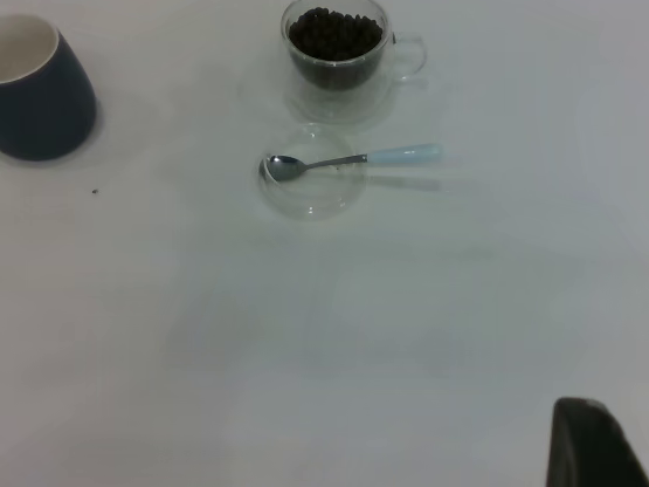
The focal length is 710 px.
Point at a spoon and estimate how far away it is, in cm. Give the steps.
Location: (284, 167)
Edge pixels: (259, 170), (441, 155)
Apparent size = √((441 − 259)² + (170 − 155)²) = 183 px
True size ≈ 15.1 cm
Distance = focal length × true size / apparent size = 710 × 15.1 / 183 = 58.6 cm
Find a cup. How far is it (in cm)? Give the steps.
Location: (48, 101)
Edge pixels: (47, 21), (47, 159)
Apparent size = 159 − 21 = 138 px
True size ≈ 10.8 cm
Distance = focal length × true size / apparent size = 710 × 10.8 / 138 = 55.6 cm
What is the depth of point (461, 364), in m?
0.50
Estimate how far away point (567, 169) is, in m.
0.59
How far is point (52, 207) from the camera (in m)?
0.56
